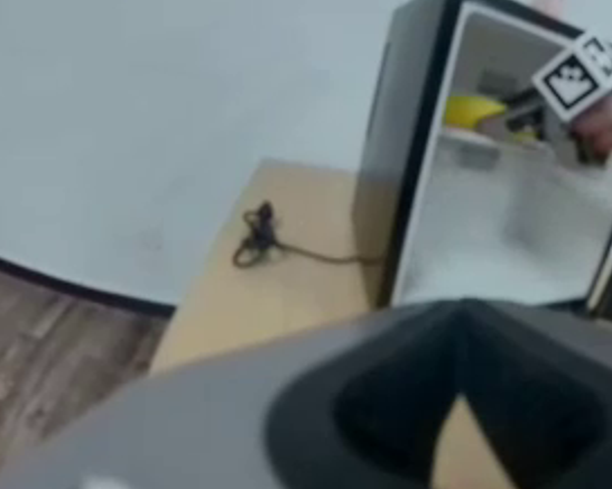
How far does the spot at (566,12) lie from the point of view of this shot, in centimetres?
77.1 cm.
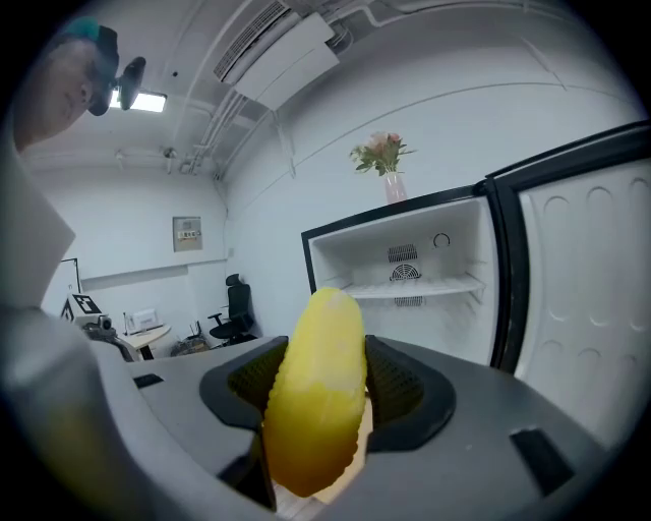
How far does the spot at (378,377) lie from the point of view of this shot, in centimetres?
7.0 cm.
